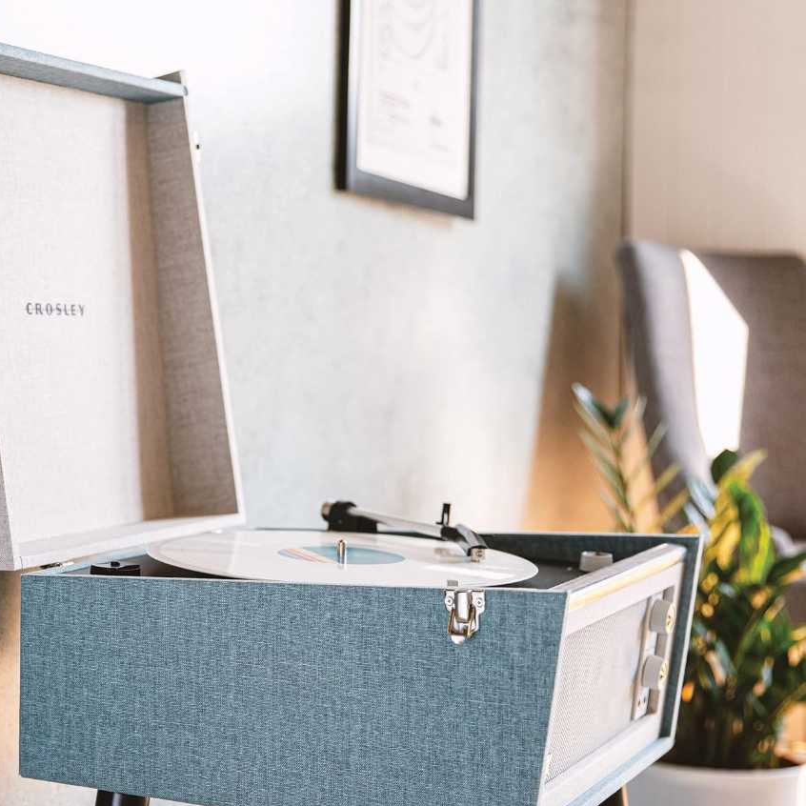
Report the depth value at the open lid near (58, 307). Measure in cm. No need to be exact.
It's 146 cm away.
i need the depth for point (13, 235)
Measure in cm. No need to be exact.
Roughly 142 cm.
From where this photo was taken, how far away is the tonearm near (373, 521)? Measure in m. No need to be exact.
That's 1.61 m.
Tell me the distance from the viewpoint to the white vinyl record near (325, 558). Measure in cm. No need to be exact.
It's about 143 cm away.
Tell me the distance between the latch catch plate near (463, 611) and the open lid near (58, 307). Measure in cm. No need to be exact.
Somewhere around 42 cm.
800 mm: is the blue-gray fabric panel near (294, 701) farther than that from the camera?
Yep.
